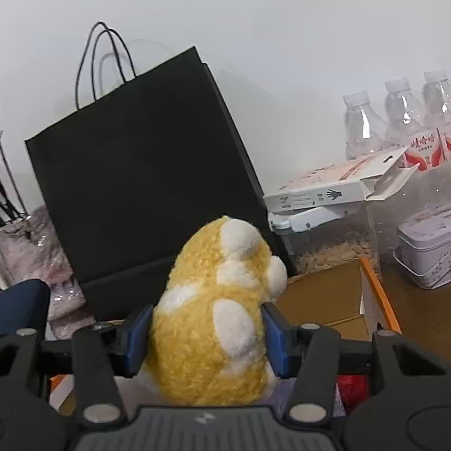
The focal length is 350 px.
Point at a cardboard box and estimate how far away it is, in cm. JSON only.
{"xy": [345, 297], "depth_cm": 34.3}
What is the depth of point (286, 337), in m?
0.100
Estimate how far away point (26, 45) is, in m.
0.458
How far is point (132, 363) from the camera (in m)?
0.096
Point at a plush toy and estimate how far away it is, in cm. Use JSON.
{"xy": [206, 350], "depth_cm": 10.7}
